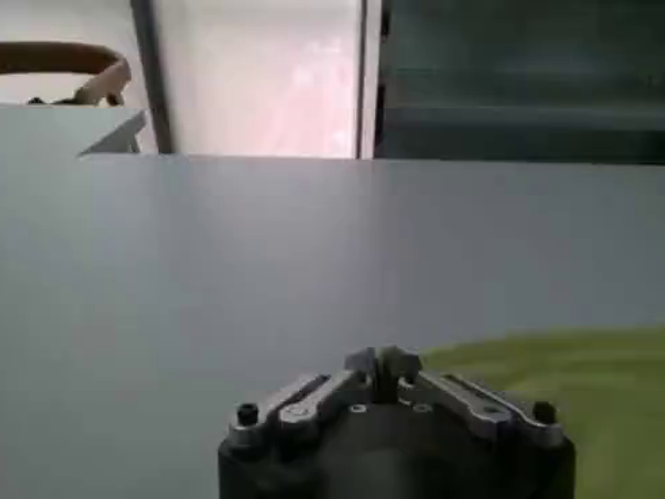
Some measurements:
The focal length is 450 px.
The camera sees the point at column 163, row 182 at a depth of 16.7 inches.
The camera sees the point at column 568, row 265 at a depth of 12.1 inches.
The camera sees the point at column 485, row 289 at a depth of 11.0 inches.
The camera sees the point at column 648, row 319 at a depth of 10.1 inches.
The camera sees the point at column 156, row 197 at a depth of 15.7 inches.
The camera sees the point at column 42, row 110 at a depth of 24.9 inches.
